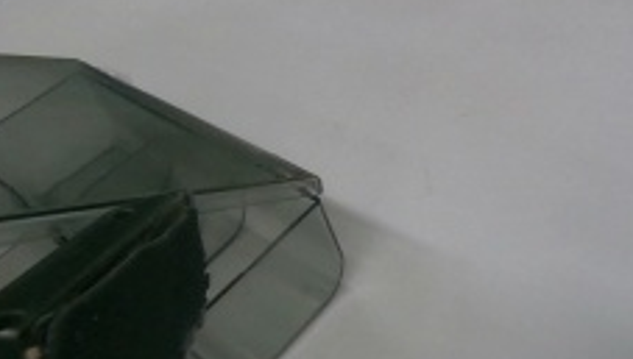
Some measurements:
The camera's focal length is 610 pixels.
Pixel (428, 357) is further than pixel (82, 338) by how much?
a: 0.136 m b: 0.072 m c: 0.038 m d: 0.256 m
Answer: a: 0.136 m
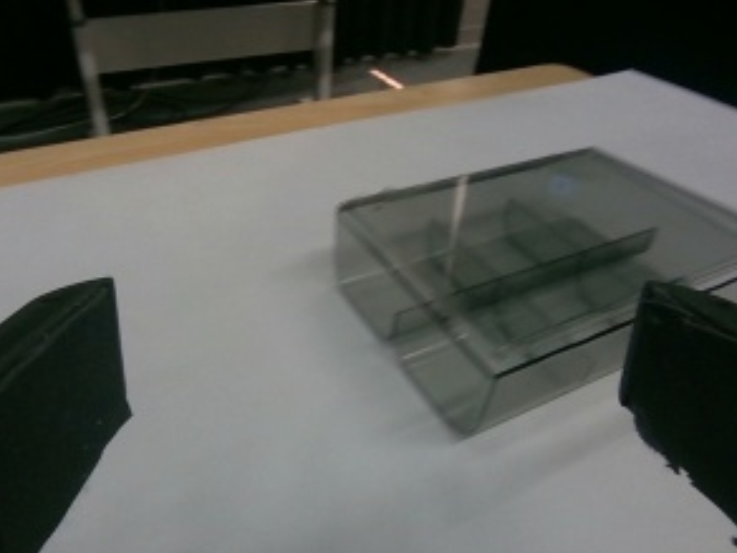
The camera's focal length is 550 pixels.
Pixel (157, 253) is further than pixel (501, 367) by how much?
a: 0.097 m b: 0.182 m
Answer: a: 0.097 m
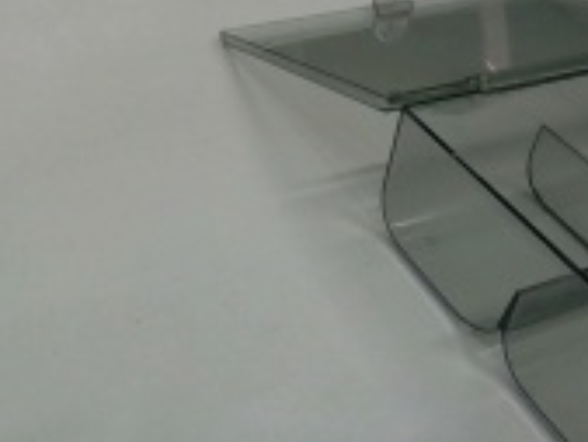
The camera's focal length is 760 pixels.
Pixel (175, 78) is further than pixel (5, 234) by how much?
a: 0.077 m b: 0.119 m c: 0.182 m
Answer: a: 0.077 m
